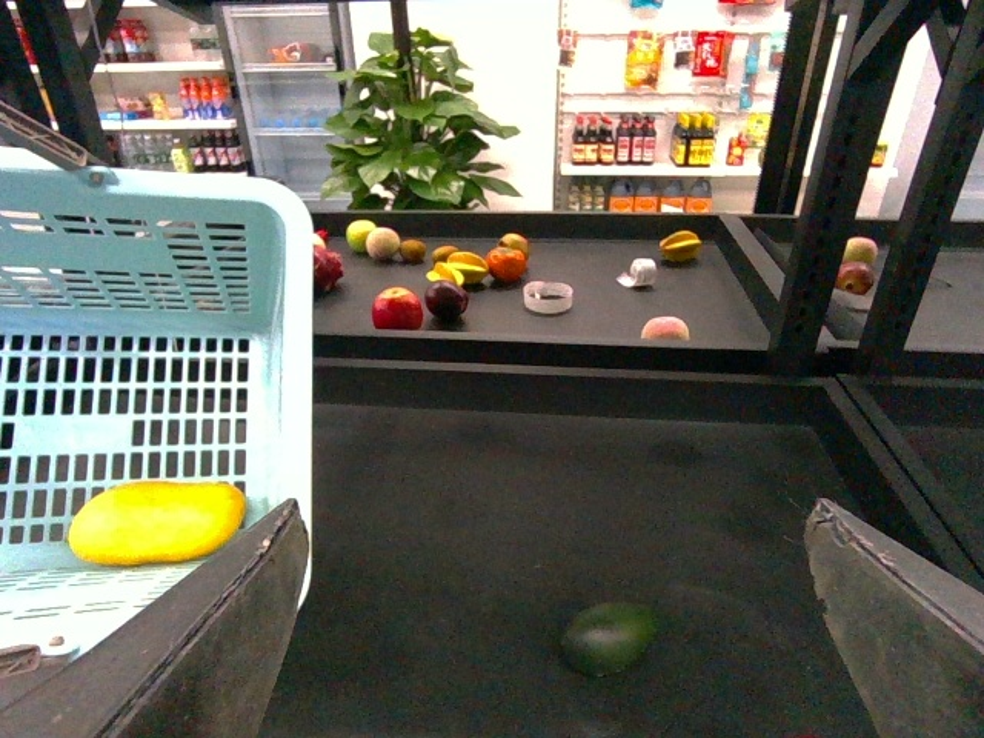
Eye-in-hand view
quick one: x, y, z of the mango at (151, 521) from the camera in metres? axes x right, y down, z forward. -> (-0.256, 0.109, 0.456)
